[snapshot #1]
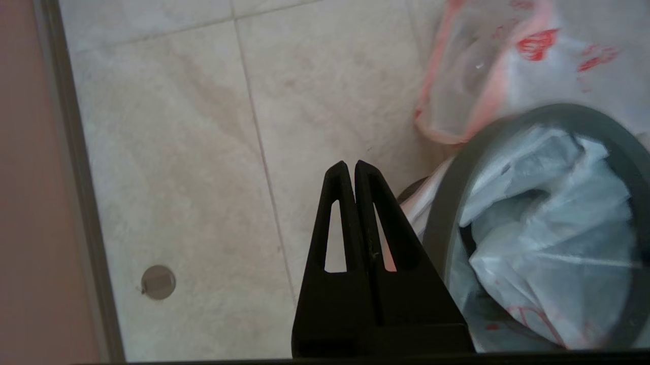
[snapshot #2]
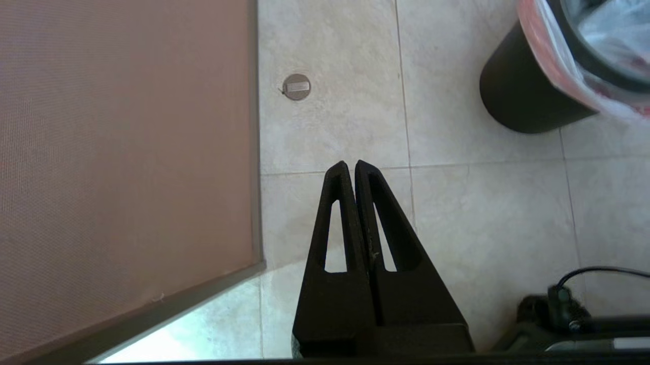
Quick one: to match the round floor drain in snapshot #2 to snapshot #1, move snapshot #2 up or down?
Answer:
down
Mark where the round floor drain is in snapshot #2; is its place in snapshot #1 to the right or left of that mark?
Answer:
left
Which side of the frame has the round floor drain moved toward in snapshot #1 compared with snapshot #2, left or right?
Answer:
left
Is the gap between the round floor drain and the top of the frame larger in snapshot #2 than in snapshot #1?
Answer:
no
